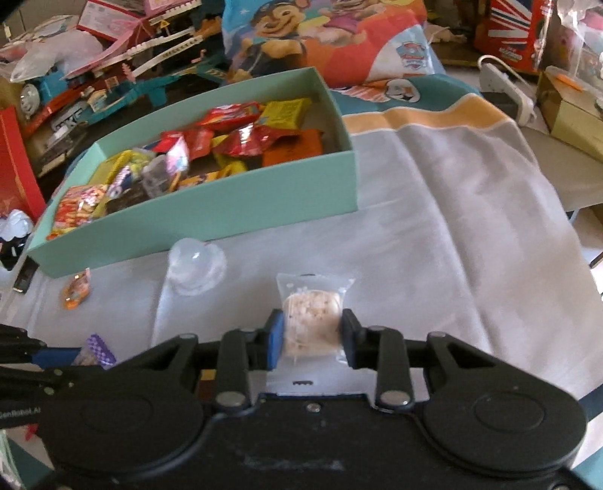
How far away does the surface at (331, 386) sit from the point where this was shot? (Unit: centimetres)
roughly 14.3 centimeters
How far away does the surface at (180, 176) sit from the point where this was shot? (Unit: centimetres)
roughly 25.4 centimeters
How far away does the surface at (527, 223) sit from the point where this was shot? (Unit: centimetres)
roughly 18.9 centimeters
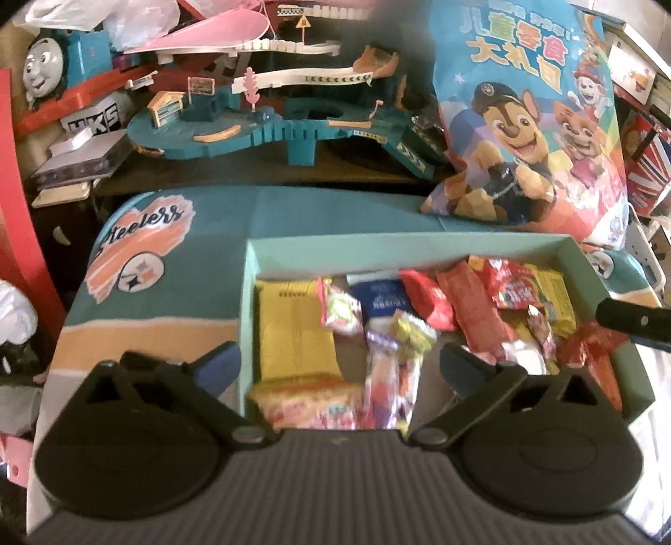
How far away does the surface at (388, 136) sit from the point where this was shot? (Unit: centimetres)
roughly 39.4 centimeters
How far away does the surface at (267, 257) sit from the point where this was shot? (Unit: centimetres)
roughly 26.8 centimeters
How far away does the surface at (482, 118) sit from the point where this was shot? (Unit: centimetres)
roughly 35.5 centimeters
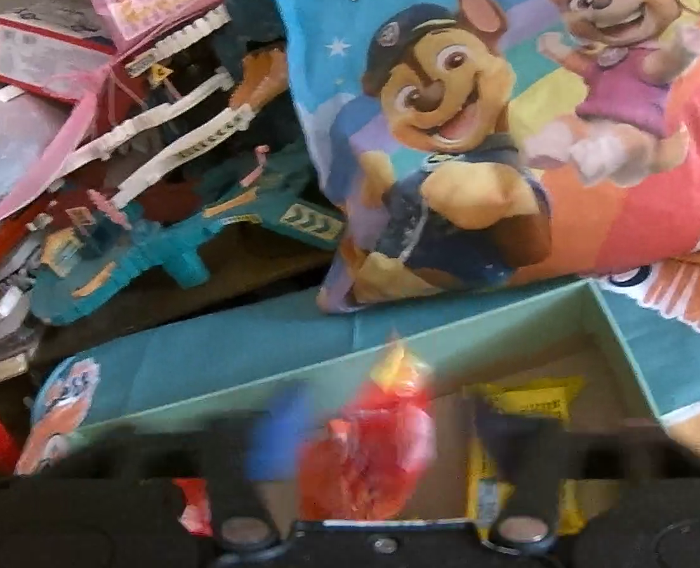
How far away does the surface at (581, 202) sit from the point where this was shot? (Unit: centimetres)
roughly 23.2 centimeters
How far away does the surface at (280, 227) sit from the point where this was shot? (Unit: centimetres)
roughly 39.2 centimeters
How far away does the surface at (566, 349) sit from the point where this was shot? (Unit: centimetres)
roughly 23.3 centimeters
